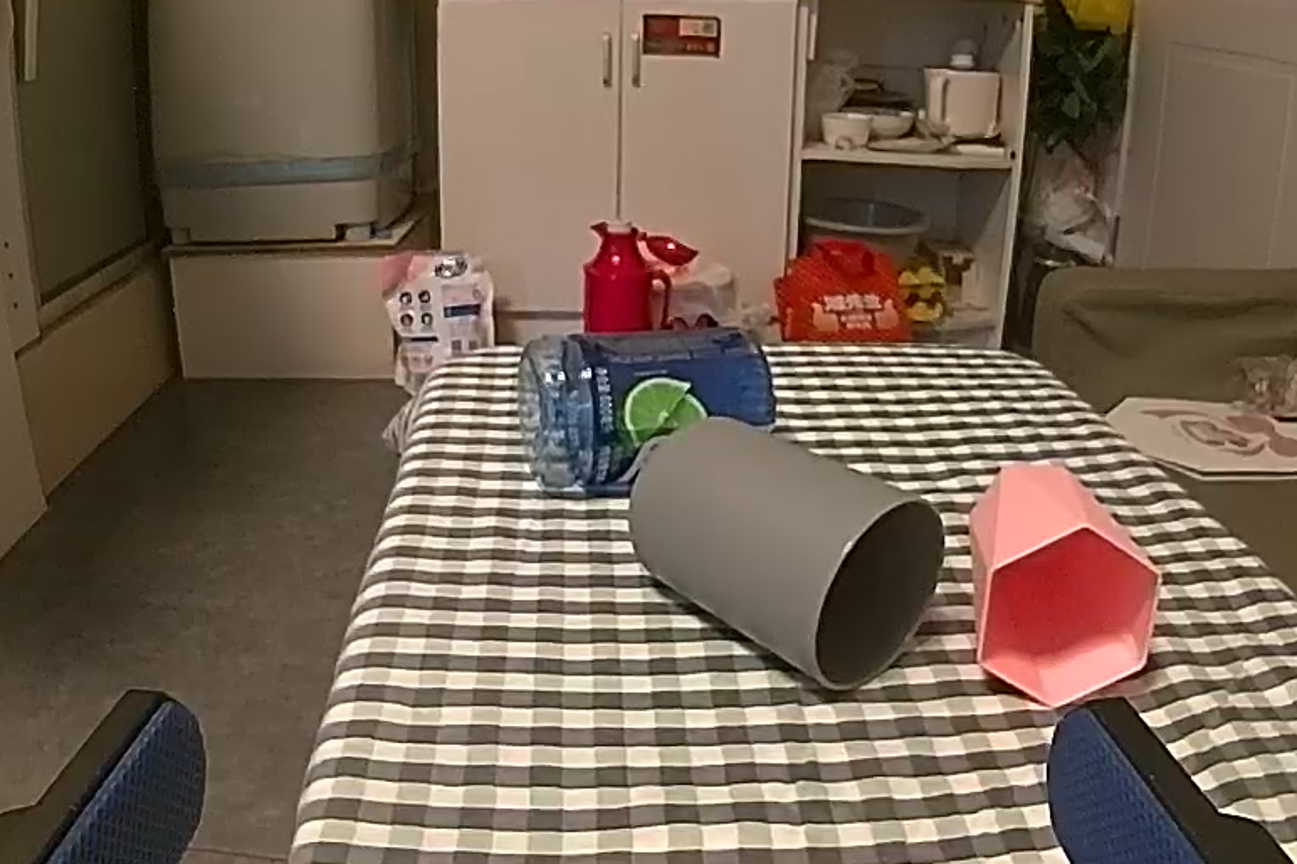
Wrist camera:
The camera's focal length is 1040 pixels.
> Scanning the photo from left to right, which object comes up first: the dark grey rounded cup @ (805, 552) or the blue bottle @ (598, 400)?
the blue bottle
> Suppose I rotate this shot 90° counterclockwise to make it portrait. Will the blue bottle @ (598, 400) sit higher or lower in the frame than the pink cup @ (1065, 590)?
lower
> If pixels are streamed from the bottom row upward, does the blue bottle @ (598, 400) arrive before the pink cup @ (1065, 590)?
no
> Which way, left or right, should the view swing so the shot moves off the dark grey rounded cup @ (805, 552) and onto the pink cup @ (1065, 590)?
right
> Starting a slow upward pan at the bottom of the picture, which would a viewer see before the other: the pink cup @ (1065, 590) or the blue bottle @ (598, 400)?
the pink cup
